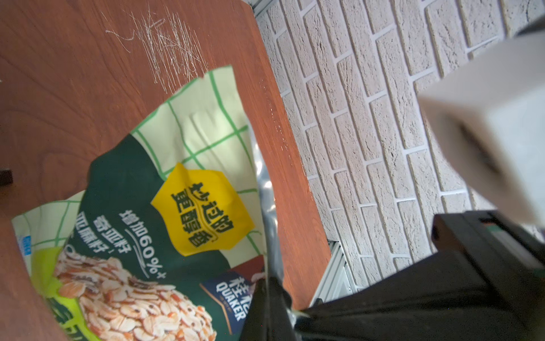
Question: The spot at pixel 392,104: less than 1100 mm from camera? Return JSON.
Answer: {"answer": true}

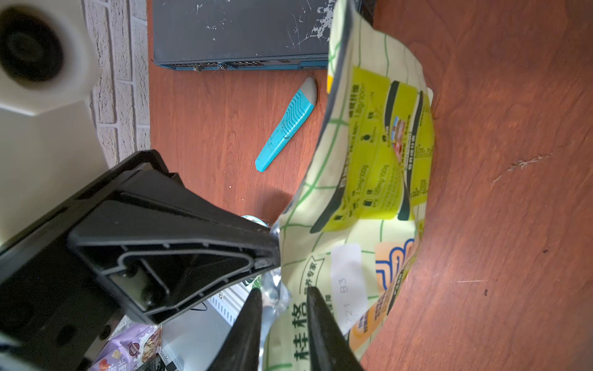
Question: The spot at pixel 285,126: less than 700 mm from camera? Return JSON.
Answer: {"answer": true}

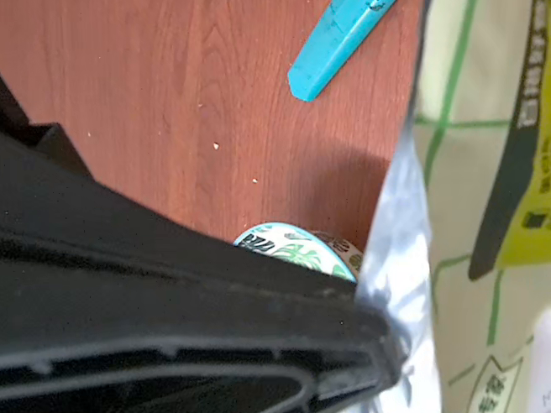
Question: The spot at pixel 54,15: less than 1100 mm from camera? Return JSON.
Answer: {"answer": true}

